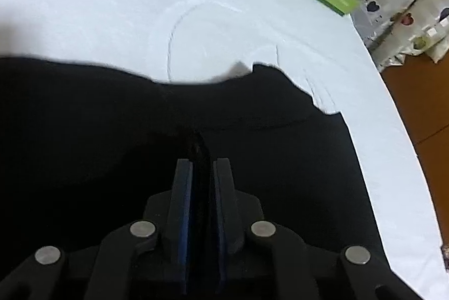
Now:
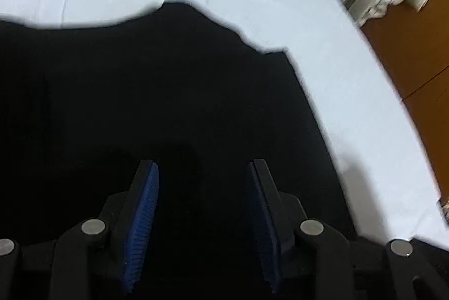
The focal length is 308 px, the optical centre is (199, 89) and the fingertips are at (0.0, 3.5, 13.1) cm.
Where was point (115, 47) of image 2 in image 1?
[220, 106]
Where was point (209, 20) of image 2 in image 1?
[293, 85]
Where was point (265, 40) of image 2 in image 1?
[322, 102]
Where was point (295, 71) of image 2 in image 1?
[350, 136]
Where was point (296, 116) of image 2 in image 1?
[349, 178]
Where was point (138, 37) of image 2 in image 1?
[237, 97]
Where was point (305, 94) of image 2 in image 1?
[357, 158]
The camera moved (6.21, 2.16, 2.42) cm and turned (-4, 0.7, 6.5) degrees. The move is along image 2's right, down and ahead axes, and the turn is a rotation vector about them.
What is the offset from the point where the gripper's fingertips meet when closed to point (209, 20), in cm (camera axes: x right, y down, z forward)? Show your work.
In image 1: (293, 85)
Lens distortion: small
Corrected for the turn = (293, 85) rotated by (4, -0.7, -6.5) degrees = (287, 53)
Shift in x = 287 − 209 = 78 px
Pixels from centre = 287 − 199 = 88 px
Depth = (focal length × move right − pixels from centre × move ahead) / shift = (308 × 6.21 − 88 × 2.42) / 78 = (1912.68 − 212.96) / 78 = 1699.72 / 78 = 21.8 cm
Right of the camera = (x − centre x) × depth / focal length = (209 − 199) × 21.8 / 308 = 0.7 cm
Down from the camera = (y − centre y) × depth / focal length = (20 − 89) × 21.8 / 308 = -4.9 cm
From the fingertips = (right, down, depth) − fingertips = (0.7, -4.9, 21.8) − (0.0, 3.5, 13.1) = (0.7, -8.4, 8.7) cm
If I closed now, would that point be between the fingertips? no
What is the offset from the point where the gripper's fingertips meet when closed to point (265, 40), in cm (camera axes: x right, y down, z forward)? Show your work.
In image 1: (322, 102)
Lens distortion: too large to triangulate
Depth by eye ≈ 28.1 cm
Right of the camera ≈ 6.1 cm
Down from the camera ≈ -4.6 cm
From the fingertips = (right, down, depth) − fingertips = (6.1, -4.6, 28.1) − (0.0, 3.5, 13.1) = (6.1, -8.1, 15.0) cm
If I closed now, would that point be between the fingertips? no
